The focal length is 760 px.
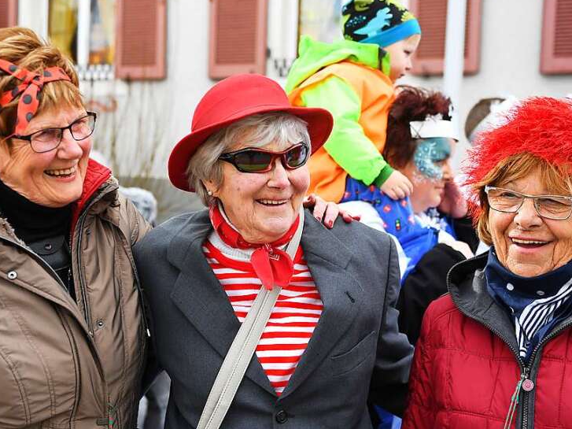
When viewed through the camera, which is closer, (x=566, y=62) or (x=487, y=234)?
(x=487, y=234)

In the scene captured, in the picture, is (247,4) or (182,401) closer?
(182,401)

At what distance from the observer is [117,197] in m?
2.28

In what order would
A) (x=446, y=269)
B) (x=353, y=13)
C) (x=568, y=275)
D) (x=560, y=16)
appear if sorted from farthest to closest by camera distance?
(x=560, y=16), (x=353, y=13), (x=446, y=269), (x=568, y=275)

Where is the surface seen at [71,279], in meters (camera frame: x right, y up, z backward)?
(-0.59, -0.18, -2.08)

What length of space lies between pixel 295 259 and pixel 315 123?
0.41m

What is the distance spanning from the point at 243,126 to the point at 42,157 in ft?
1.80

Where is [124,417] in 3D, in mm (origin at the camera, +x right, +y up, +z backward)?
(-457, -575, -2141)

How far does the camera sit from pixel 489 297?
1.95 metres

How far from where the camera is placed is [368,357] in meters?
2.10

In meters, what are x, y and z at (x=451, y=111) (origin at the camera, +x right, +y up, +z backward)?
(0.71, 0.44, -3.29)

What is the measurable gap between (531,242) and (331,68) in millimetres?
1787

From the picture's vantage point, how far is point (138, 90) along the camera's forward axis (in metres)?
9.00

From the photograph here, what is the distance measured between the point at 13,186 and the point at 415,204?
5.94 feet

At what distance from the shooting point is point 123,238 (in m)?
2.23

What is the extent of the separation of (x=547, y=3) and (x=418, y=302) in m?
5.36

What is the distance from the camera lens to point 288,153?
2.04 m

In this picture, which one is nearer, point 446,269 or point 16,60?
point 16,60

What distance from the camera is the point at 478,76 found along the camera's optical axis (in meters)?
7.46

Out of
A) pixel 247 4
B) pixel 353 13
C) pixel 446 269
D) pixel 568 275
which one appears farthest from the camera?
pixel 247 4

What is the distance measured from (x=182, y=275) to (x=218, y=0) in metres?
6.84

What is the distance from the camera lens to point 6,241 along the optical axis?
1.88m

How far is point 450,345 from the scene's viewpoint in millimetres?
1970
